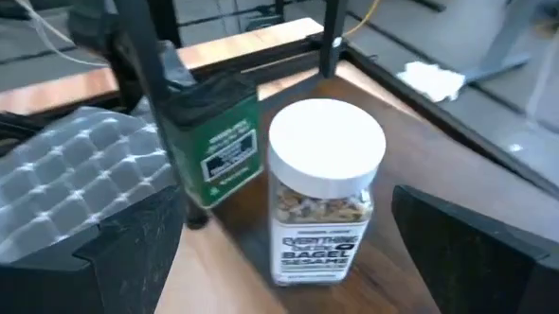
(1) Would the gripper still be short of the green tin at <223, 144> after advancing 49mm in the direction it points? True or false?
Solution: true
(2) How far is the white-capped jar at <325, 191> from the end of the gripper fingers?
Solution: 0.5in
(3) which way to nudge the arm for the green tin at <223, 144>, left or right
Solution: left
